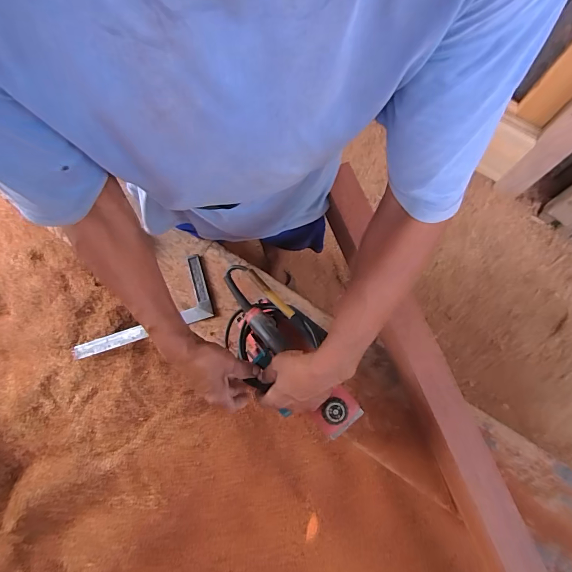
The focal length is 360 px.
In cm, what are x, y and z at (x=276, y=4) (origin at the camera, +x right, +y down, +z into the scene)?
(-0.6, -15.6, 20.4)

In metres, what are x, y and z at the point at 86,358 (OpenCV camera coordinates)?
(-0.418, 0.152, 0.731)

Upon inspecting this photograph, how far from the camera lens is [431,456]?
62.9 centimetres

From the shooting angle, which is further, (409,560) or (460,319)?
(460,319)

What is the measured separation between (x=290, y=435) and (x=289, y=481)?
0.085 m

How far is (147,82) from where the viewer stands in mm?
234

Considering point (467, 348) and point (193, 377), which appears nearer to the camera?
point (193, 377)

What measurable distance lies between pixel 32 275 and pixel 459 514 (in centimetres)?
96.0

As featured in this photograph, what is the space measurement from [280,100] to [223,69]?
5.3cm

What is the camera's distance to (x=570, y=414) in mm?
1264

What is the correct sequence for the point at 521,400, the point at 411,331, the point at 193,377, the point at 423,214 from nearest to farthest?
the point at 423,214 → the point at 193,377 → the point at 411,331 → the point at 521,400

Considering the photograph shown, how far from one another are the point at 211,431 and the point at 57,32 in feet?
2.185

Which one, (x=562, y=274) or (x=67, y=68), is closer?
(x=67, y=68)

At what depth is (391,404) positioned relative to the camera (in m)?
0.657

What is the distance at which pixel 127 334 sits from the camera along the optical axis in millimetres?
712

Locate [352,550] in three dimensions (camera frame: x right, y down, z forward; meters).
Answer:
(0.129, 0.518, 0.700)

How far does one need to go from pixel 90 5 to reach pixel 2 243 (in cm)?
88.2

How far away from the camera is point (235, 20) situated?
21.0 centimetres

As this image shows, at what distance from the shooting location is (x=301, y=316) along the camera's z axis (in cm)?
60.1

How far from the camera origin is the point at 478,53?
0.785 ft

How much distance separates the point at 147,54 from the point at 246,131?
105 mm

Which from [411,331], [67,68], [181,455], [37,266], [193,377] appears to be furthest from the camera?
[37,266]

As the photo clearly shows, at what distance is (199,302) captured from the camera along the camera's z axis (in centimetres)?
70.7
